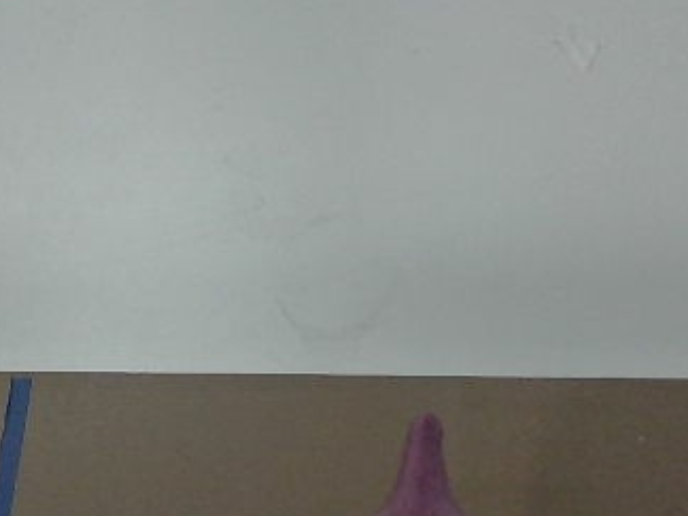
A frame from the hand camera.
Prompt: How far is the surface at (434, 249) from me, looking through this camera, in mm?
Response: Approx. 445 mm.

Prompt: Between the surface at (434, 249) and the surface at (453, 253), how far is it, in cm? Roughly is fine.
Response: Approx. 1 cm.

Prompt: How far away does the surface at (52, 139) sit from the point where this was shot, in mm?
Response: Approx. 542 mm.

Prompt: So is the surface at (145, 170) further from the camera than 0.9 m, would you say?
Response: No.

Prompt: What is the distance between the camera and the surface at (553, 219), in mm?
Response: Approx. 432 mm.

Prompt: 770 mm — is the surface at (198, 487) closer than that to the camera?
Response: Yes.

